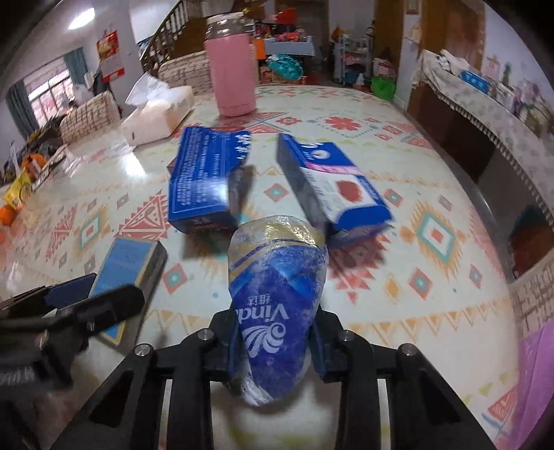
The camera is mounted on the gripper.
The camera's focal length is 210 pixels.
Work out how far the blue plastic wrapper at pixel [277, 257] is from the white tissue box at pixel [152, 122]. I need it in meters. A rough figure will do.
About 0.32 m

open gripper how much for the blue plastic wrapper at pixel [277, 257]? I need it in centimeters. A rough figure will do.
About 4 cm

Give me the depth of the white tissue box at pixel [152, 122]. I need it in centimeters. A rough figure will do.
About 26 cm

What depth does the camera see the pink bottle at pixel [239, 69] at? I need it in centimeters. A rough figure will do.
About 24 cm

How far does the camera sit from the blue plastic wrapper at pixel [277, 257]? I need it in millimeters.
About 94 mm

